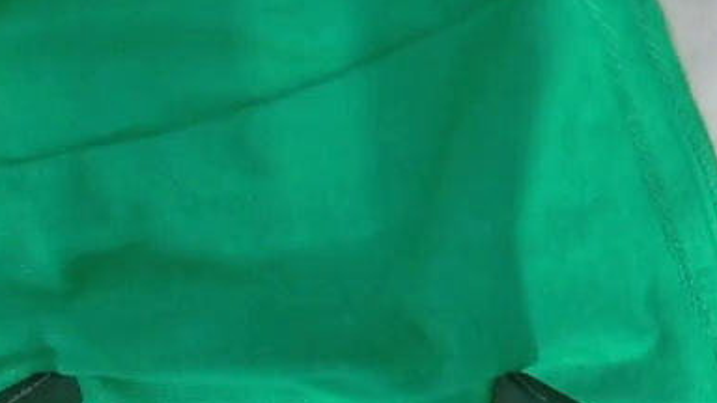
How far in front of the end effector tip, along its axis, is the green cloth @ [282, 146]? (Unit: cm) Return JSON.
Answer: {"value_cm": 1.7}
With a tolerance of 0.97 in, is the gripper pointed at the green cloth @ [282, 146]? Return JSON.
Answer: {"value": false}
